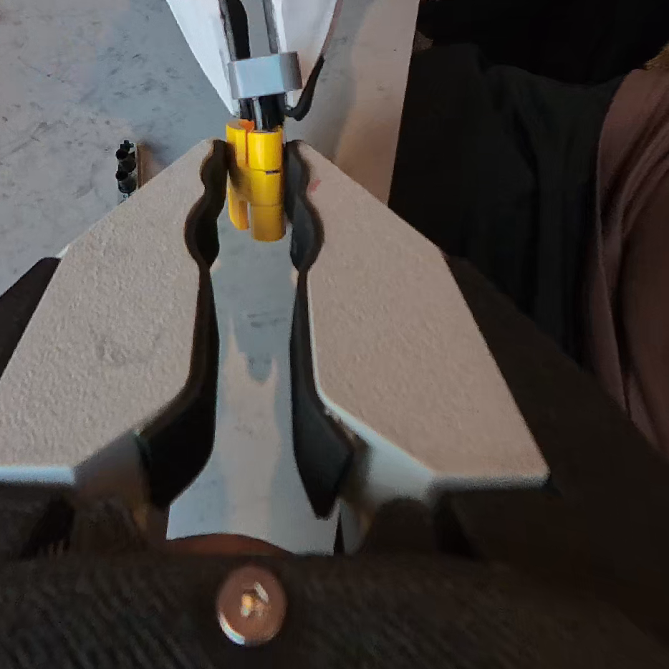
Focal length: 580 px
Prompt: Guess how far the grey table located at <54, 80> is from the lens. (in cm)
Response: ~20.0cm

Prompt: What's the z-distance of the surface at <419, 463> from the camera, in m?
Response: ~0.072m

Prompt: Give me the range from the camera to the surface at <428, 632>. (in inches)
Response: ~2.2in

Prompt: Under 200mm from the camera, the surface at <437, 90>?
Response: Nope

